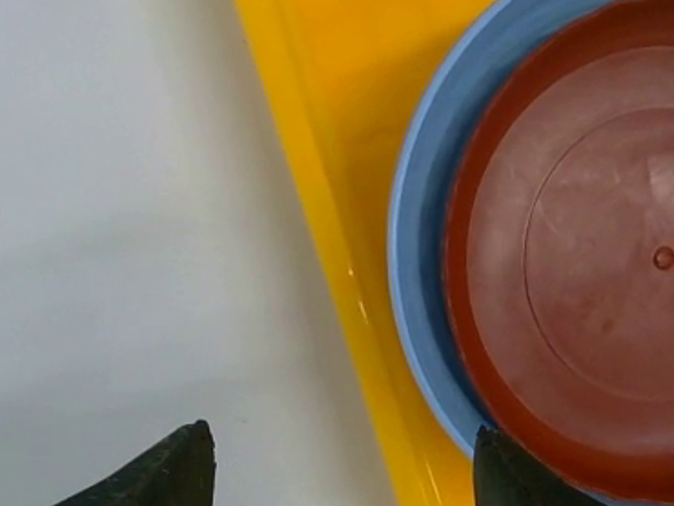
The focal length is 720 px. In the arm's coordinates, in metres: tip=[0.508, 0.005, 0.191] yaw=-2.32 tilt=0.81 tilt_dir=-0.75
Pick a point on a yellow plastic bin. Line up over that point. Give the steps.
Yellow plastic bin: at (356, 8)
Spot straight below the gripper: (363, 388)
Gap right in the picture ≈ -0.002 m
Gap up in the picture ≈ 0.158 m
Picture right, in the arm's axes = (cos(yaw), sin(yaw)) = (cos(-2.32), sin(-2.32)) = (-0.681, -0.732)
Picture up, in the arm's axes = (-sin(yaw), cos(yaw)) = (0.732, -0.681)
Move = gap right × picture right + gap up × picture up = -0.002 × (-0.681, -0.732) + 0.158 × (0.732, -0.681) = (0.117, -0.106) m
Goal = tip + move = (0.508, 0.005) + (0.117, -0.106) = (0.625, -0.101) m
Distance to move = √(0.117² + (-0.106)²) = 0.158 m
Lined up before moving (within 0.02 m)? 0.158 ≥ 0.02, so no
